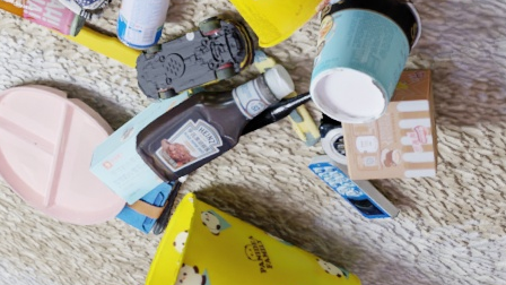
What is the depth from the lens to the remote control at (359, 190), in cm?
128.1
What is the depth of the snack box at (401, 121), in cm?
113.0
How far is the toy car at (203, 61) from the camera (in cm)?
119.4
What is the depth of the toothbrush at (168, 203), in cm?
143.6
